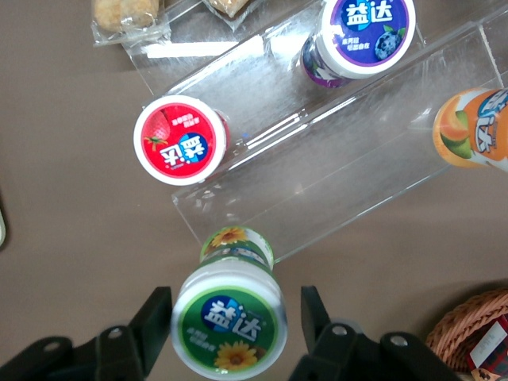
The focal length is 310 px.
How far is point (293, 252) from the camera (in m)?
0.225
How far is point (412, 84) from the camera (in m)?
0.201
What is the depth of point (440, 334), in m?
0.366
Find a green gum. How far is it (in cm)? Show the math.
Pixel: (229, 322)
Opposite edges: (175, 304), (284, 304)
Apparent size = 284 - 175 = 109 px
Actual size ≈ 5.0 cm
Depth = focal length × actual size / apparent size = 310 × 5.0 / 109 = 14.2 cm
